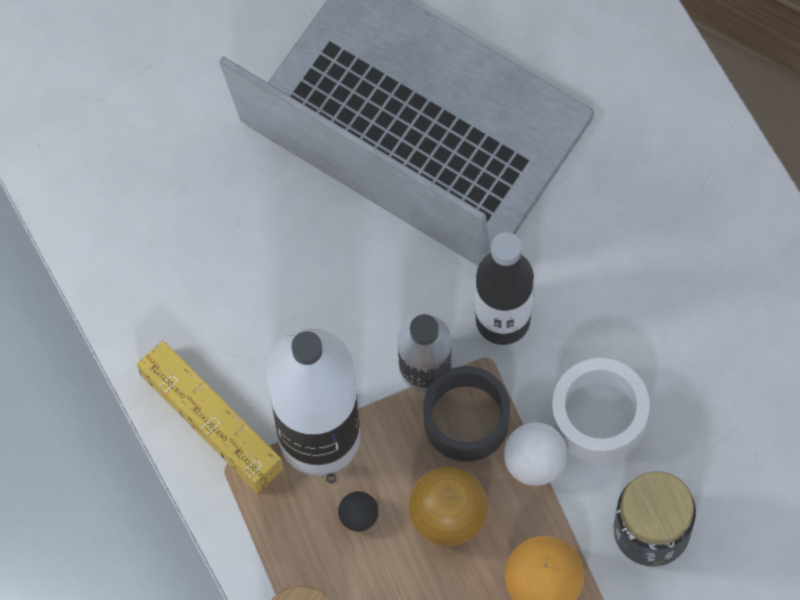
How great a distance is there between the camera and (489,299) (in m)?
3.27

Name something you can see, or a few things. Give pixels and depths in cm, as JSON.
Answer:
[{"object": "jar", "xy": [654, 519], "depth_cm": 322.9}]

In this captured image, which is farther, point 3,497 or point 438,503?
point 3,497

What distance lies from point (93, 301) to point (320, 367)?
41.8 centimetres

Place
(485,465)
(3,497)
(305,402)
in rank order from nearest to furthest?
(305,402), (485,465), (3,497)

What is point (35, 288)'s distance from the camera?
13.353 ft

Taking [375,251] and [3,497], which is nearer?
[375,251]

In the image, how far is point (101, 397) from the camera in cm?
402.1

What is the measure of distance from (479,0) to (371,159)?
0.34 m

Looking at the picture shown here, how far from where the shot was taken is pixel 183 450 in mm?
3364

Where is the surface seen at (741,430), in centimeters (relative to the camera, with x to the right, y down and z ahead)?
(36.4, 13.9, 336.1)

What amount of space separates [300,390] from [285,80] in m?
0.50

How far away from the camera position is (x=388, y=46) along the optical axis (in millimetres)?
3499

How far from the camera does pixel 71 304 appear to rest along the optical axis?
341.9cm

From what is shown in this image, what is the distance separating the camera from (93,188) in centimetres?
346.2

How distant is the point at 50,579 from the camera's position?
12.943 ft

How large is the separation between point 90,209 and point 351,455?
1.334 feet

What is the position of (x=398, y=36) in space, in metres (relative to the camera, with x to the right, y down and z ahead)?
(-0.002, -0.293, 3.502)
